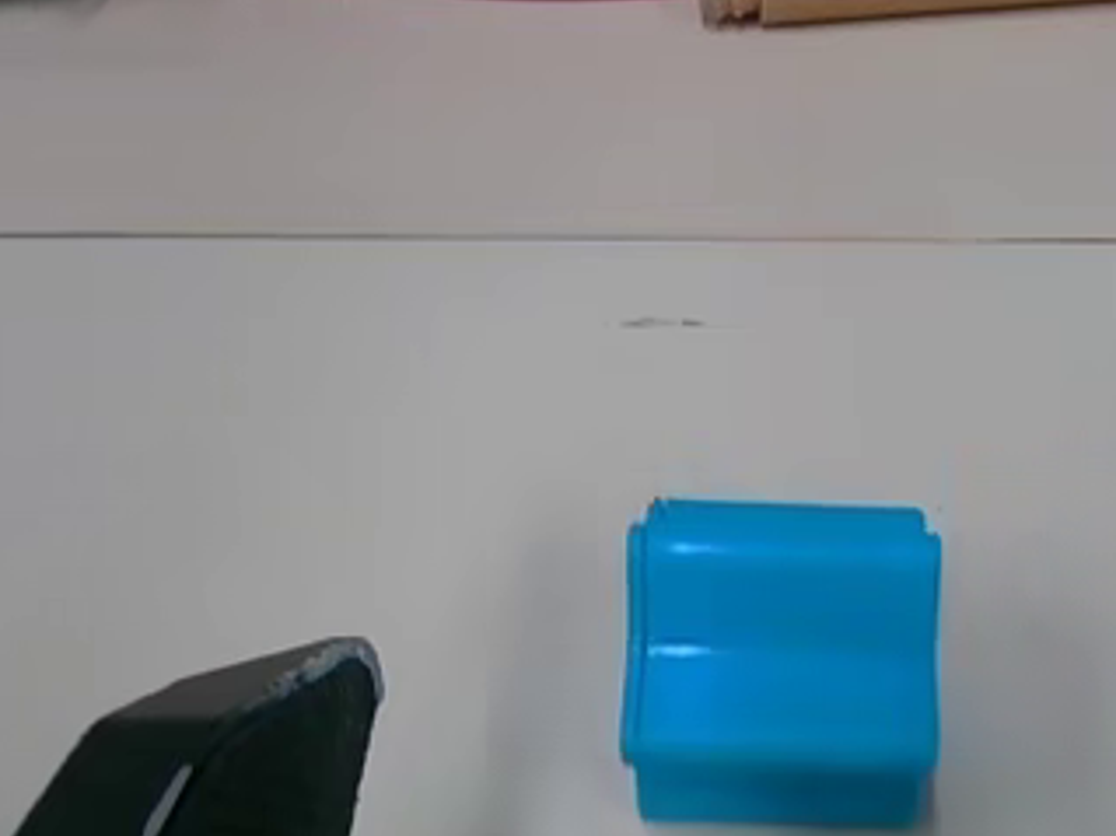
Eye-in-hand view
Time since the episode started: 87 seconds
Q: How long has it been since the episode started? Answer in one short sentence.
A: It has been 87 seconds since the episode started.
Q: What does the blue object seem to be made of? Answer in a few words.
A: Shiny plastic
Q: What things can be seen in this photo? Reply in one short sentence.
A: A blue block-like object, a dark gripper finger, and part of a brown object are on or above a pale surface.
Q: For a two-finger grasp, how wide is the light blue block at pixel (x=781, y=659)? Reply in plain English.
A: Roughly 2.9 centimeters.
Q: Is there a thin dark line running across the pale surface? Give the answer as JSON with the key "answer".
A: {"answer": "yes"}
